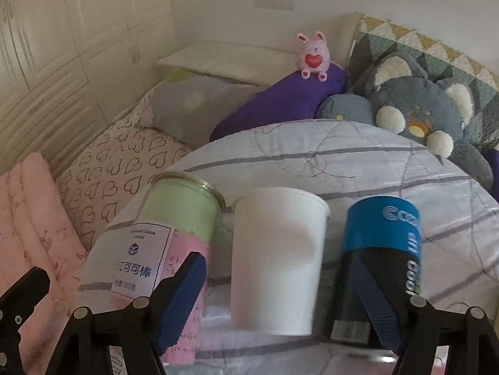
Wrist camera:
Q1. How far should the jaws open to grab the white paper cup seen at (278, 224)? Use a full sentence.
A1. The width across the white paper cup seen at (278, 224) works out to 5.7 cm.

